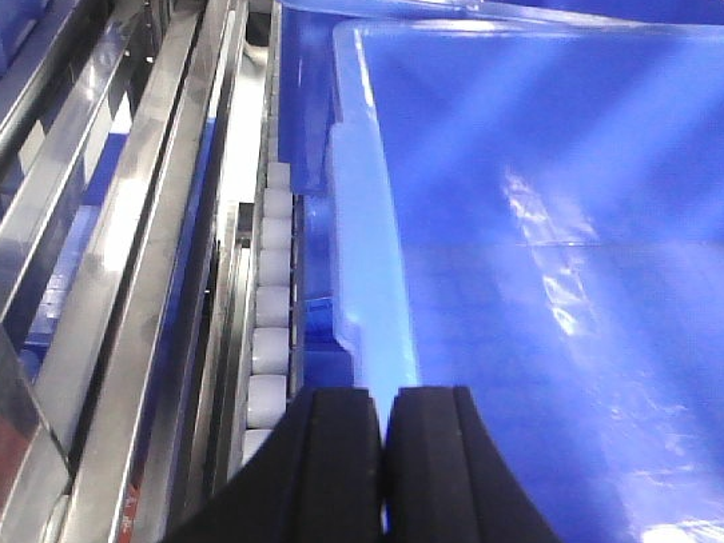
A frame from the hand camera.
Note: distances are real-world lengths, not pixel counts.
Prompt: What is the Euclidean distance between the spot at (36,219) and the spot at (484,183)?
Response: Estimated: 300 mm.

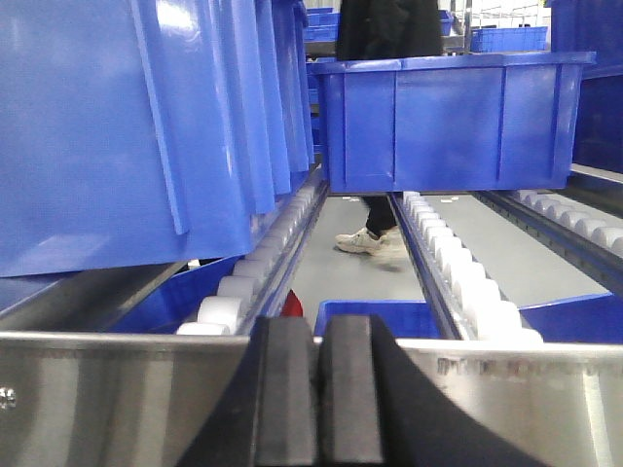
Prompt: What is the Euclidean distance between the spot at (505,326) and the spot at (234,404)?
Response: Estimated: 227 mm.

